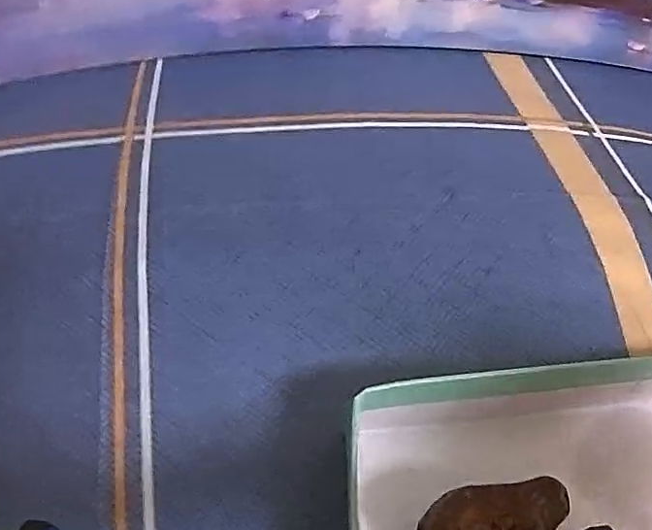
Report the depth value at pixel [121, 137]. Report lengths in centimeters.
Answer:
27.3 centimeters
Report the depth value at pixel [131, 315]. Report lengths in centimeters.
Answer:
21.5 centimeters
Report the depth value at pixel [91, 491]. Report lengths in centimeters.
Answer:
17.6 centimeters
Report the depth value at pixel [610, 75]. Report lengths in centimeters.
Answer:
35.3 centimeters
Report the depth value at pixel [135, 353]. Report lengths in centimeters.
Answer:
20.6 centimeters
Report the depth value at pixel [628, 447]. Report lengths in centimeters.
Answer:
19.9 centimeters
